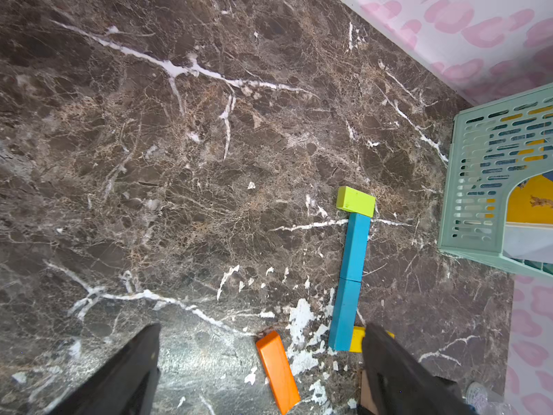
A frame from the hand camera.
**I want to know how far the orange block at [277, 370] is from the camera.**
28.4 centimeters

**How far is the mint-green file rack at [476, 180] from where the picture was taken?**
43.5 centimeters

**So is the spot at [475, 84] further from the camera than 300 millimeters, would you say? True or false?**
true

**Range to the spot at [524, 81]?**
49.1 centimeters

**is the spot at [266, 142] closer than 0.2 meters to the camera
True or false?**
false

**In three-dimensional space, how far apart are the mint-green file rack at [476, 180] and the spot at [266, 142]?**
39.6 centimeters

